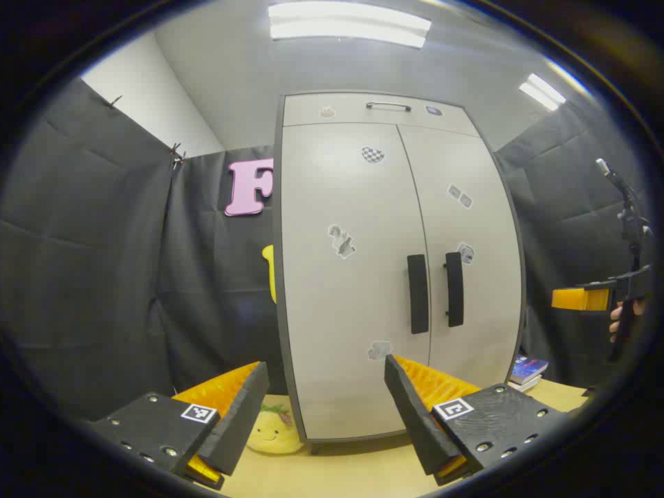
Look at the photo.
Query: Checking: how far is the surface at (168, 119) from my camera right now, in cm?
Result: 102.3 cm
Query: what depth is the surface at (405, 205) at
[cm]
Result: 40.5 cm
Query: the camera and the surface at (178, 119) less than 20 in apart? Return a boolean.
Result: false
